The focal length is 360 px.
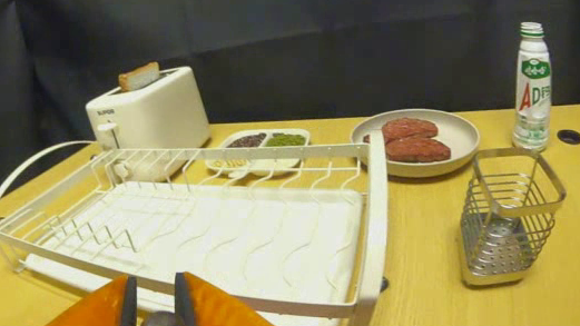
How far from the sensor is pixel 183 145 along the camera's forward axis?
1.950 feet

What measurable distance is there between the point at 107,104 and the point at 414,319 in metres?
0.502

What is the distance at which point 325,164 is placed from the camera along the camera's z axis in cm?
56.4

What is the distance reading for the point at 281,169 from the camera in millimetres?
546

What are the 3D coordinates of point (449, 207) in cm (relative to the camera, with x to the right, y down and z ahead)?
(20.2, 6.3, 41.8)

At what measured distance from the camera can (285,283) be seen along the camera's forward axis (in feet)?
1.039

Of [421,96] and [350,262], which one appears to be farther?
[421,96]

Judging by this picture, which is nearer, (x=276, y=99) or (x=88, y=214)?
(x=88, y=214)

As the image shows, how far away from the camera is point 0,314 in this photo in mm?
259

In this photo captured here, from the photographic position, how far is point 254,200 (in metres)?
0.466

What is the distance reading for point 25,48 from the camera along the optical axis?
0.786 metres

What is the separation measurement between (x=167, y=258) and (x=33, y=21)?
918 millimetres

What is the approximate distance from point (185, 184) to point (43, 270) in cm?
26.7

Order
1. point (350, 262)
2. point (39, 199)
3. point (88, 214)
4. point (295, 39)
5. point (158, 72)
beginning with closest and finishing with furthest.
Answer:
point (350, 262)
point (39, 199)
point (88, 214)
point (158, 72)
point (295, 39)

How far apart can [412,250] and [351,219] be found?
82 mm

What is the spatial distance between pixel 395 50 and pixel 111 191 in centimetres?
59.6

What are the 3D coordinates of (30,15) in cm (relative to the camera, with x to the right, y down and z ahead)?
(-70.3, -49.4, 76.1)

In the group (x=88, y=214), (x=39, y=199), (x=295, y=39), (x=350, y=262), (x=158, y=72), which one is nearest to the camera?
(x=350, y=262)

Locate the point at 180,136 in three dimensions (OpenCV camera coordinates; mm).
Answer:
(-181, -51, 588)

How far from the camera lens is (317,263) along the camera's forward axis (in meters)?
0.339

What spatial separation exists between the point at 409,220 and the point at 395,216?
0.066 ft

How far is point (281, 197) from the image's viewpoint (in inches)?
18.13

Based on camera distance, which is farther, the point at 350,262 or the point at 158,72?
the point at 158,72
